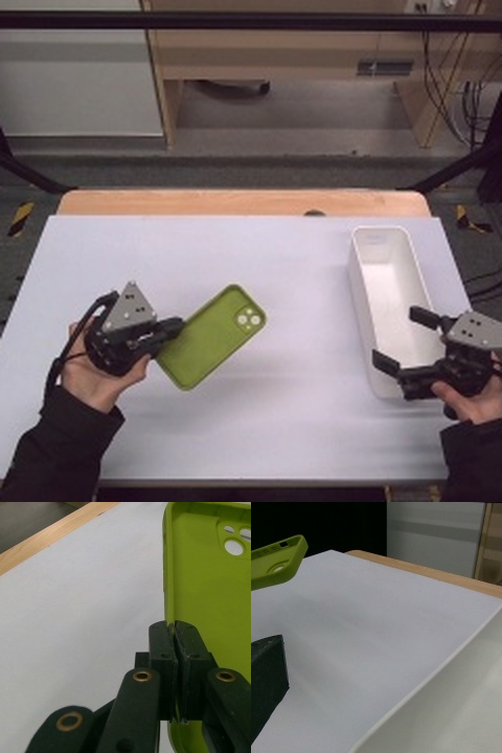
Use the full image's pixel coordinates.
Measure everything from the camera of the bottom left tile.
farther from lens, the phone case at column 233, row 612 or the spot at column 136, row 573 - the spot at column 136, row 573
far object the spot at column 85, row 599 vs the spot at column 237, row 577 - the spot at column 85, row 599
d(the phone case at column 233, row 612, the spot at column 181, row 697) - 5.3 cm
farther from camera (the spot at column 181, row 697 vs the spot at column 11, row 687) - the spot at column 11, row 687
camera range to the spot at column 225, row 551 - 12.7 cm
sensor-to-spot at column 22, row 589 distance - 35.0 cm
the spot at column 22, row 589 / the spot at column 225, row 551 distance - 30.6 cm
the spot at column 11, row 687–the spot at column 237, row 577 distance - 24.7 cm
